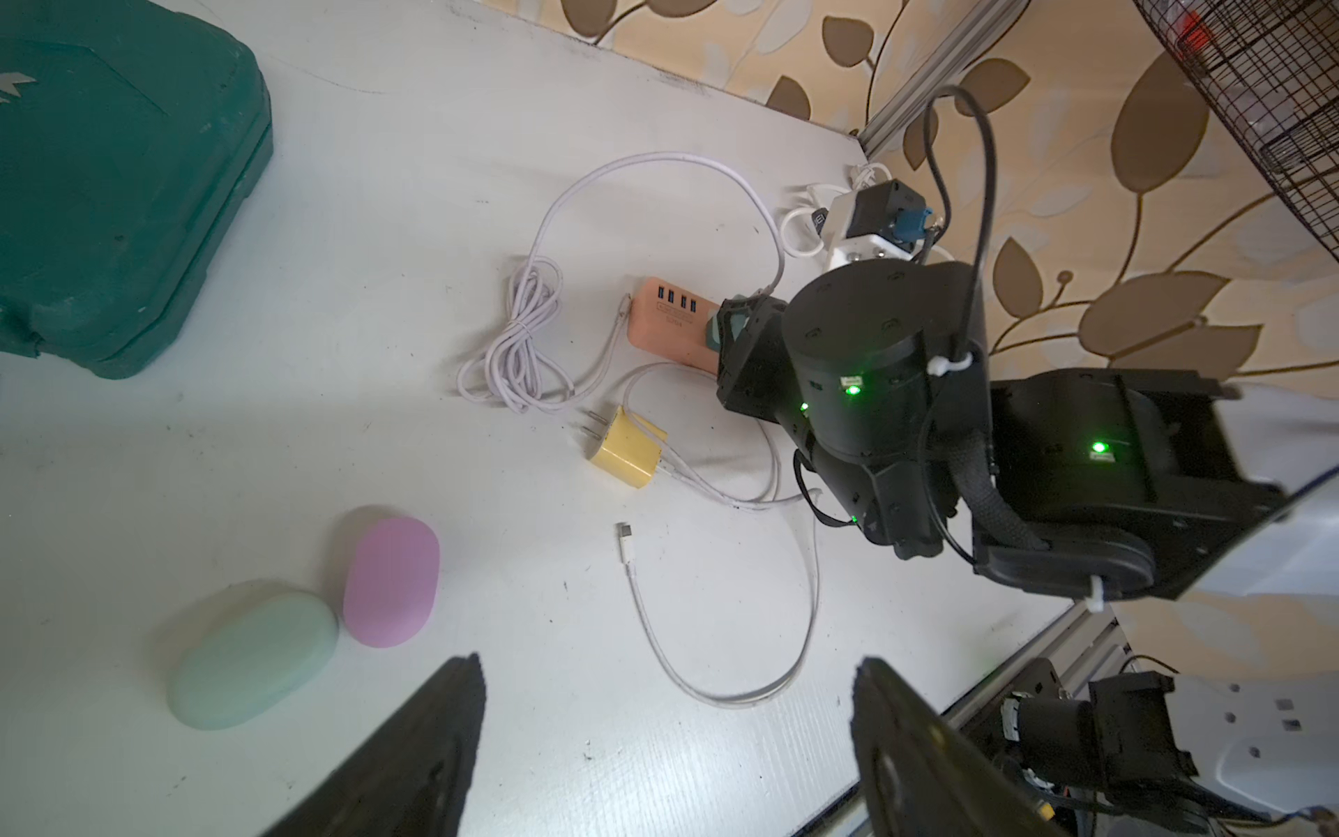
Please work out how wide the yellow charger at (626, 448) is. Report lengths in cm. 4.1 centimeters
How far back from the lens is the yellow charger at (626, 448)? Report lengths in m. 0.323 meters
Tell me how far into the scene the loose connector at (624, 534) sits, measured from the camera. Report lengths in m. 0.323 meters
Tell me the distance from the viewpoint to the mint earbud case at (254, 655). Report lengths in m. 0.200 meters
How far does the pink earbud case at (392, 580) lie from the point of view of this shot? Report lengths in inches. 9.3 inches
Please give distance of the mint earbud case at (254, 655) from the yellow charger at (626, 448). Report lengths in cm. 20.8 centimeters
